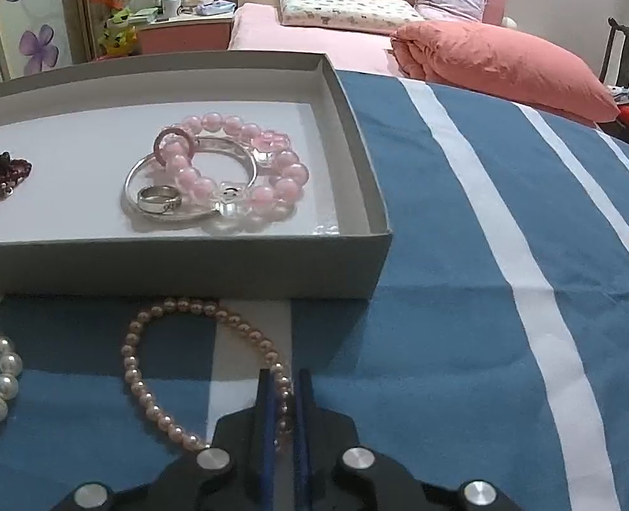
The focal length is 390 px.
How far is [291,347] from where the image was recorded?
5.48 inches

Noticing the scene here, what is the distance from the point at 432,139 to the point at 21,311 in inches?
10.59

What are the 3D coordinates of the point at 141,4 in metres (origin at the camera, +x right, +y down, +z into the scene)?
(-0.920, -1.427, 1.710)

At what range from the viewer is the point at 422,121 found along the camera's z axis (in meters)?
0.284

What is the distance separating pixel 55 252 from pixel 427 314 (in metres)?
0.146

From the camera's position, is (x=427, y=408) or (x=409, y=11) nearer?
(x=427, y=408)

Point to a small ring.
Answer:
(159, 200)

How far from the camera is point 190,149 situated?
203 millimetres

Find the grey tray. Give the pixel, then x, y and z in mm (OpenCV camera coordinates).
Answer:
(107,274), at (-76, 6, 131)

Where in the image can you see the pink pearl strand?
(158, 376)

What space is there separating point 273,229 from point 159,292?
0.197 feet

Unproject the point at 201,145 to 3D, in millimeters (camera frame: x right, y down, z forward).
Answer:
(-65, -66, 219)

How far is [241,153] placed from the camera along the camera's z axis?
8.42 inches

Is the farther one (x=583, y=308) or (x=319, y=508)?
(x=583, y=308)

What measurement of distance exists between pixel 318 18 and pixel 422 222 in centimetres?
165.2

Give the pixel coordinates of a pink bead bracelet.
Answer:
[260, 158]

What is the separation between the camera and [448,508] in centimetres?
6.5

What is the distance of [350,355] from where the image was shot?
14.0 cm

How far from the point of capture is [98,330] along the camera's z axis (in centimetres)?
13.3

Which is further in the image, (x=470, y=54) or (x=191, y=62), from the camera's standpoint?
(x=470, y=54)

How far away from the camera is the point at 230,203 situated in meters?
0.178

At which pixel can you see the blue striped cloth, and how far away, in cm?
[446, 318], 15.6 cm
